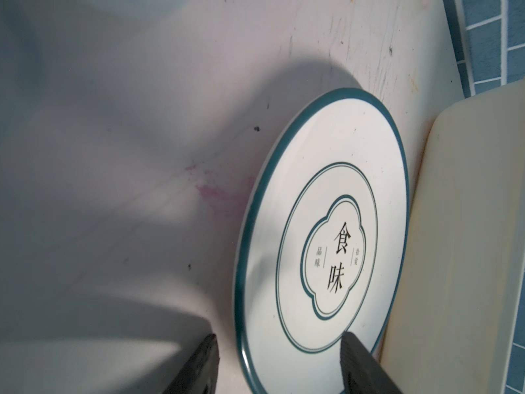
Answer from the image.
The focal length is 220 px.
**Direction check: does moving the plastic bin at (466, 239) to the ringed plate at (326, 218) mean going left or right in the image?**
left

**Based on this camera view, which vertical direction (down or up) increases the gripper's clearance from the ringed plate at (326, 218)?**
down

**Imagine the robot picked up the plastic bin at (466, 239) and placed it at the ringed plate at (326, 218). Would it have moved the object closer to the camera or farther from the camera?**
closer

